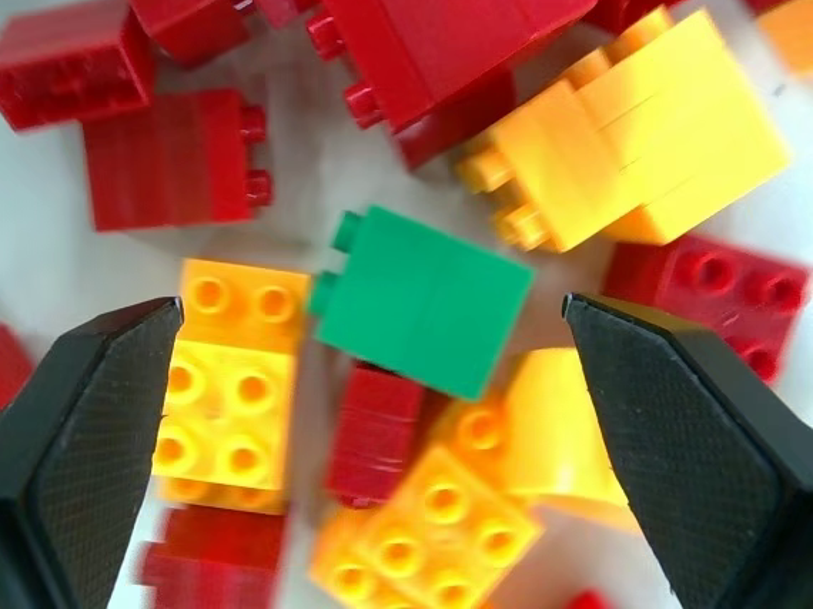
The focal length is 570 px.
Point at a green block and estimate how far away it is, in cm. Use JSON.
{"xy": [424, 303], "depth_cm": 11.7}
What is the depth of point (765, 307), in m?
0.119
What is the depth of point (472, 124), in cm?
12.2
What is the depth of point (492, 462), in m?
0.124
